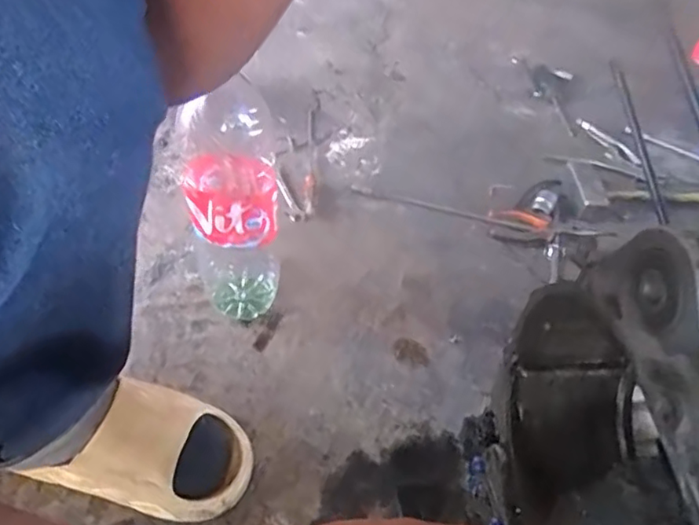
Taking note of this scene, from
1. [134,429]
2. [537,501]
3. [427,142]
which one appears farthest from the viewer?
[427,142]

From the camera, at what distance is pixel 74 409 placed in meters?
0.390

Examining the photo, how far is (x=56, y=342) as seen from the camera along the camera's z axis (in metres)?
0.304

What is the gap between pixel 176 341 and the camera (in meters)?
0.658

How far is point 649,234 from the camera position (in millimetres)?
196

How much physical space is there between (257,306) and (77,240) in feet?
1.504

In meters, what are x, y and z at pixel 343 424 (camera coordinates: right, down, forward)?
(-0.006, 0.166, 0.604)

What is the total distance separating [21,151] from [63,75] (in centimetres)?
2.7

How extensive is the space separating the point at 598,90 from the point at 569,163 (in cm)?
23.1

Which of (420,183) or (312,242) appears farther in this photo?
(420,183)

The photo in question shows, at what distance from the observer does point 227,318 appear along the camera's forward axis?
0.681m

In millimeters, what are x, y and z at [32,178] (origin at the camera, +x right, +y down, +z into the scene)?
(-105, -28, 194)

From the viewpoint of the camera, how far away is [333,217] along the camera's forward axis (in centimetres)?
81.1

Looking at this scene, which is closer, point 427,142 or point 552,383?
point 552,383

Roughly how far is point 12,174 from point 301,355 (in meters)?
0.481

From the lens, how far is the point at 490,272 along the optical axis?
0.762 metres

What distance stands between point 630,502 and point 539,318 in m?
0.093

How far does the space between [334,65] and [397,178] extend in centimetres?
32.0

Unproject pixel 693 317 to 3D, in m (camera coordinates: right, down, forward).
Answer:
(0.103, 0.016, 0.175)

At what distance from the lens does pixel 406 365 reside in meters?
0.658

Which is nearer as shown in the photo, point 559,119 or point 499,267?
point 499,267

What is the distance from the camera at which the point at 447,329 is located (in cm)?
69.3

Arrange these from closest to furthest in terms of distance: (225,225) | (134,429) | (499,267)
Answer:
(134,429), (225,225), (499,267)
